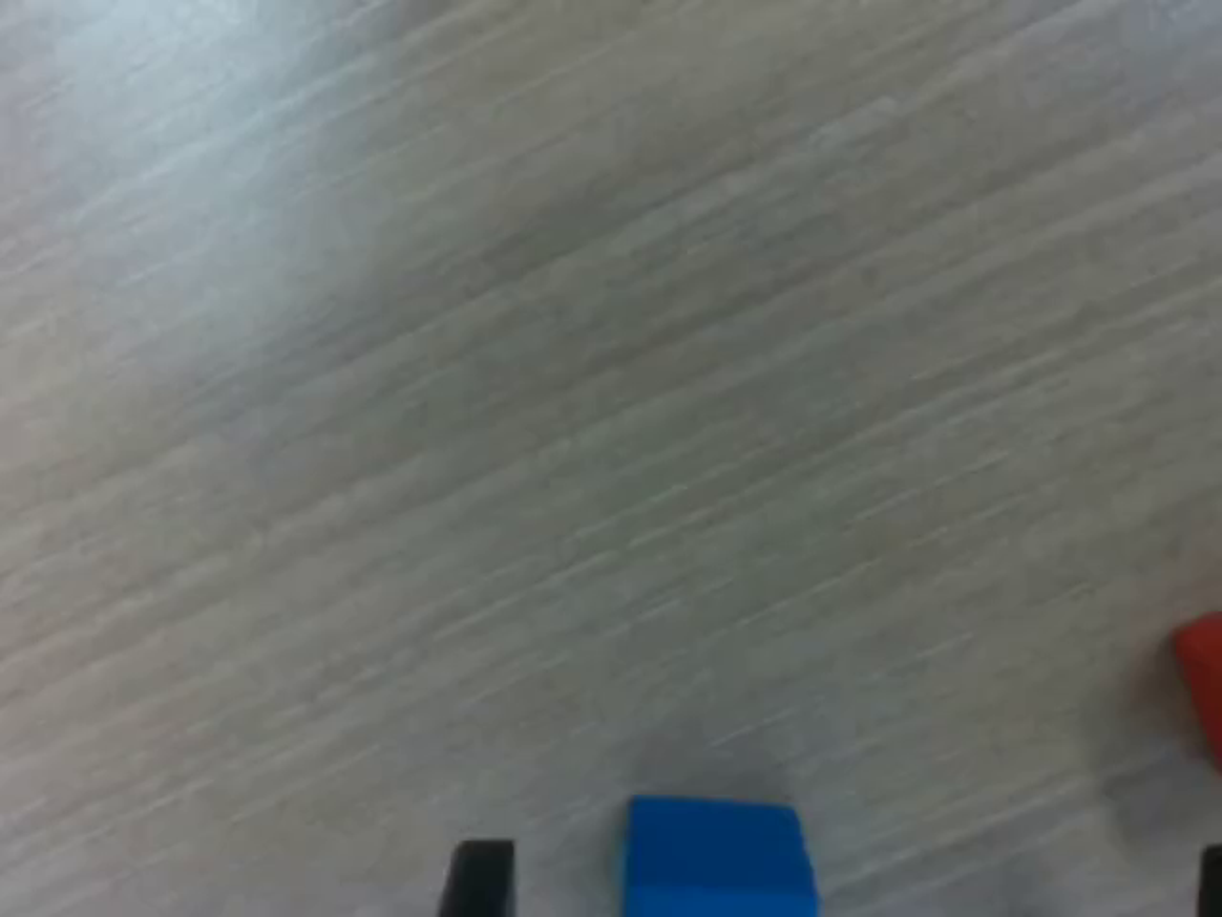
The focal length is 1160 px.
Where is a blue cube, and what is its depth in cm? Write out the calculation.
Position in the image: (707, 858)
Edges: (627, 856), (806, 856)
Size in the image = 806 - 627 = 179 px
Actual size ≈ 2.5 cm
Distance = focal length * actual size / size in the image = 1160 * 2.5 / 179 = 16.2 cm
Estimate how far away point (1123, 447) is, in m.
0.169
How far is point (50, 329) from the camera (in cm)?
17.3
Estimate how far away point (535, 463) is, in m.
0.173
